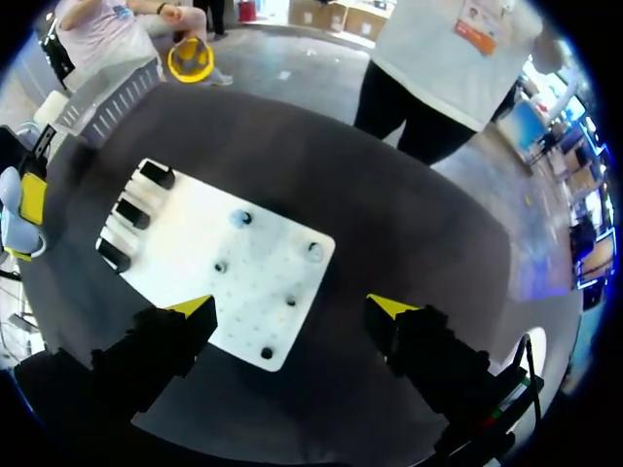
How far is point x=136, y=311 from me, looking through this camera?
18.0 centimeters.
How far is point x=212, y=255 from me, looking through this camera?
20.4 centimeters.
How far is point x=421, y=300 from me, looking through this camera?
20.9 centimeters.
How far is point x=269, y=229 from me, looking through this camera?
21.7 centimeters.
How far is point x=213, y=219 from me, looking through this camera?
21.6 centimeters.
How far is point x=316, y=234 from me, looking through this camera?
21.8 centimeters.
